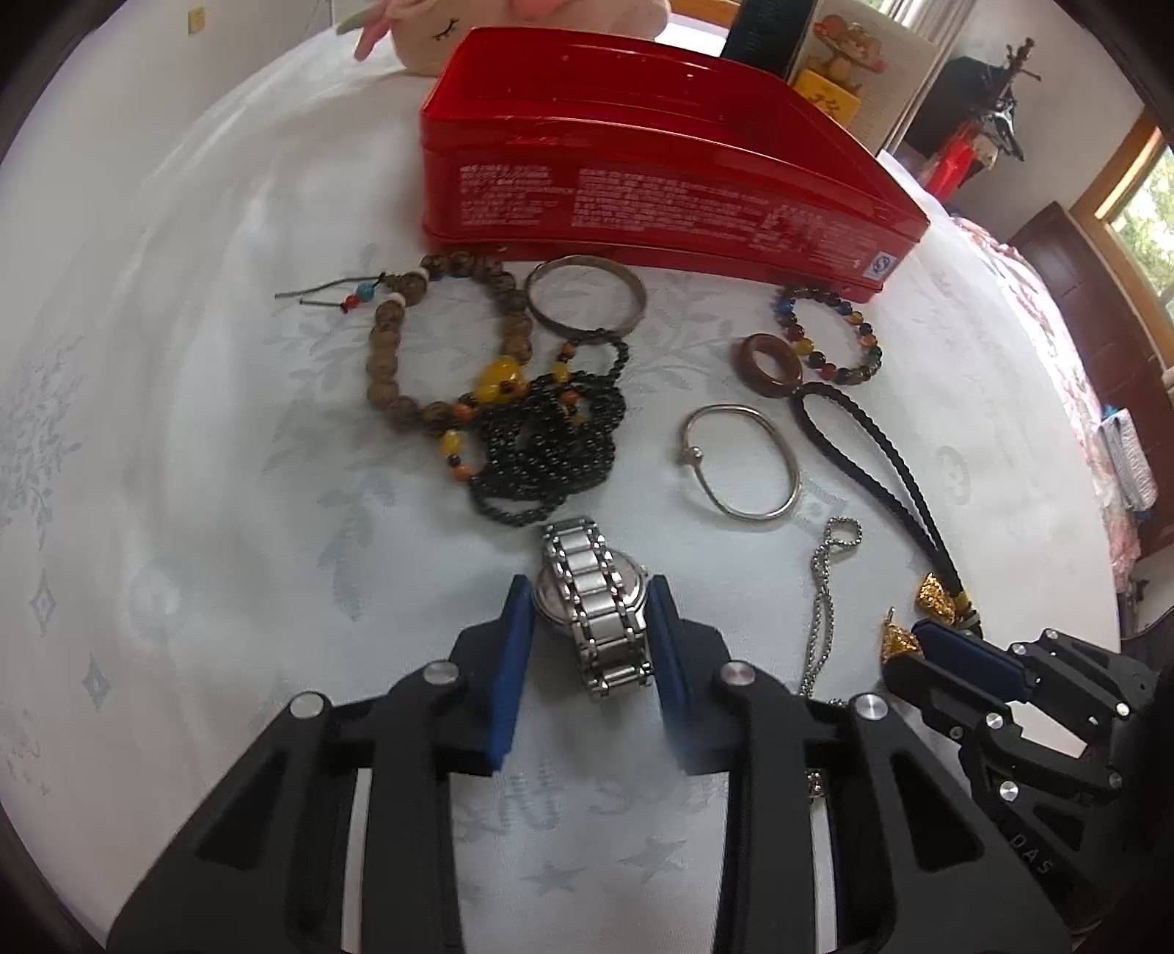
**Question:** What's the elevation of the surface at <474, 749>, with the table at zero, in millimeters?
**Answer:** about 46 mm

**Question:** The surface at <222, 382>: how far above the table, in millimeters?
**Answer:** about 0 mm

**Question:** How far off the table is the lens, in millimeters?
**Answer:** about 125 mm

